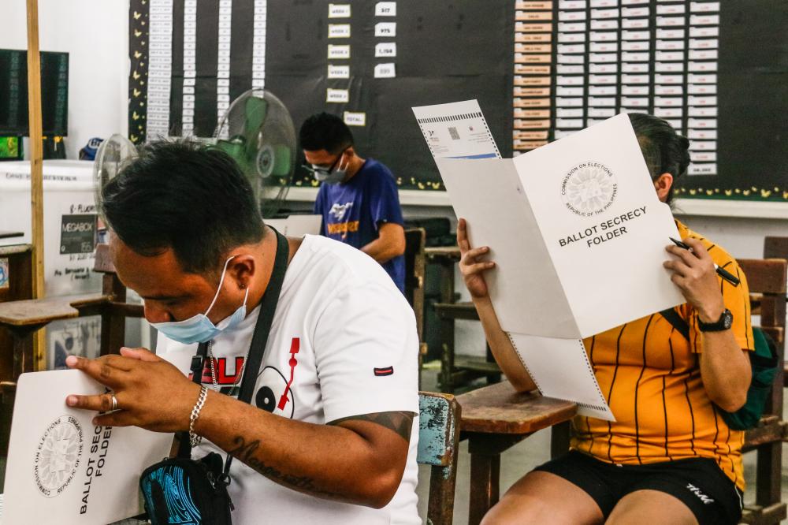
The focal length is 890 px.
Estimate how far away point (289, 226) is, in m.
4.00
